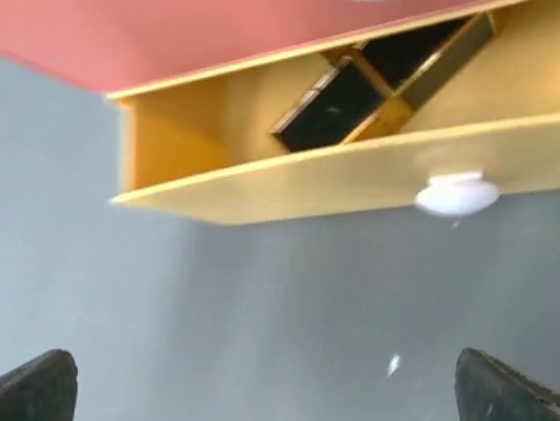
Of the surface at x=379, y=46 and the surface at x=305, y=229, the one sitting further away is the surface at x=305, y=229.
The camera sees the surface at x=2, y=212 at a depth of 31.0 centimetres.
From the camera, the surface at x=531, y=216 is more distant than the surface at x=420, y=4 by 5.9 centimetres.
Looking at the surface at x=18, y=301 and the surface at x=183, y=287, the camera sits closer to the surface at x=183, y=287.
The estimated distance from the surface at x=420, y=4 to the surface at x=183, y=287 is 15.4 centimetres.
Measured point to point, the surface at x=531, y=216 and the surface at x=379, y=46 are 7.3 centimetres apart.
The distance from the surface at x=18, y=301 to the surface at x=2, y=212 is 4.5 centimetres.
